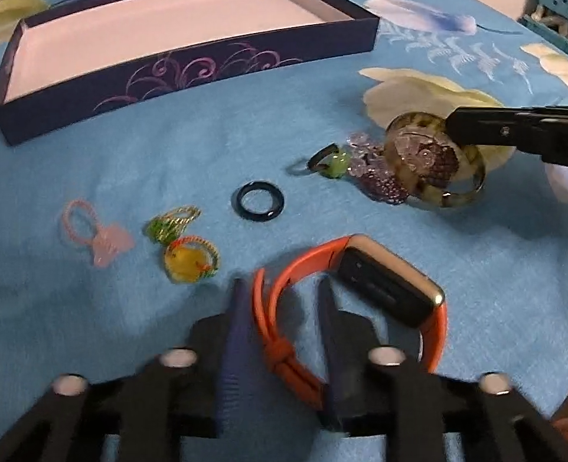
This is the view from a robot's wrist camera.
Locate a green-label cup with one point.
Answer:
I can't tell, because I don't see any green-label cup.
At which pixel can you see a dark blue box, and how far away, in cm?
Answer:
<182, 75>, 21.6 cm
Need depth of pixel <511, 130> from the camera.
Answer:
~14.7 cm
Range to pixel <176, 364>?
Answer:
~7.6 cm
